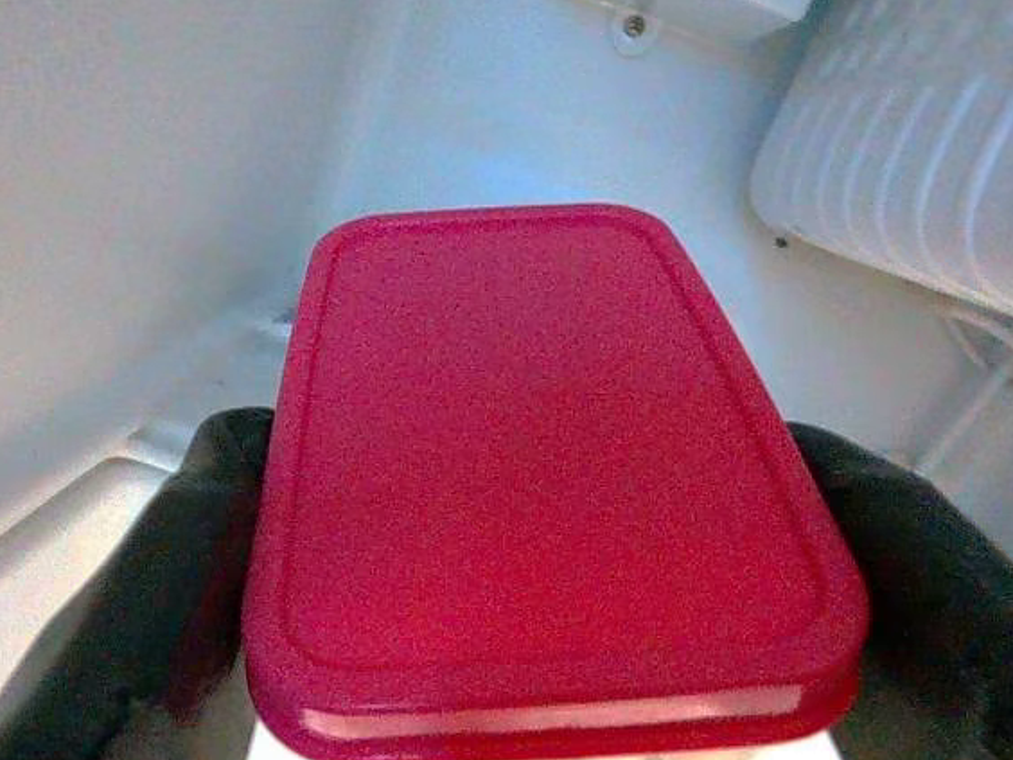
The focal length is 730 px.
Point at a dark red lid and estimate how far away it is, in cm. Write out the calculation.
Location: (548, 468)
Edge pixels: (262, 501), (807, 471)
Apparent span = sqrt((807 - 262)^2 + (501 - 471)^2) = 546 px
Physical span: about 5.5 cm
Distance = focal length * physical span / apparent span = 730 * 5.5 / 546 = 7.4 cm
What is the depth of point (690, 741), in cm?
6.1
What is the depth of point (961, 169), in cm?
14.7
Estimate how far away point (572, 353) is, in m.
0.089
